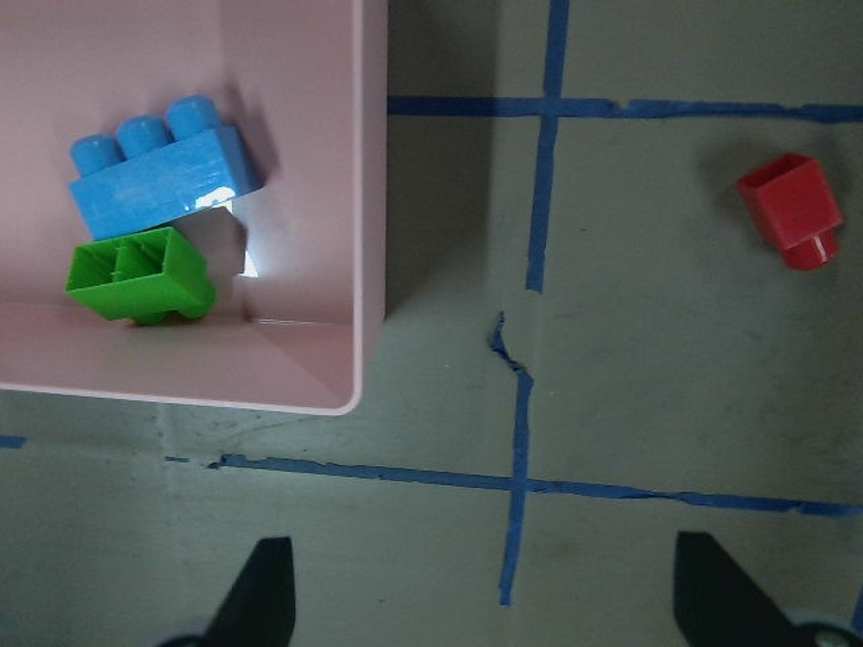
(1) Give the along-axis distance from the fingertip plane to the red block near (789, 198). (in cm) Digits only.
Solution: 16.7
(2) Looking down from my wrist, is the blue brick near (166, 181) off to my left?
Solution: Yep.
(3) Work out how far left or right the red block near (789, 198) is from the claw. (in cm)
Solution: right: 16.6
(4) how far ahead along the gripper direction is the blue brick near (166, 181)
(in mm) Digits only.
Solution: 196
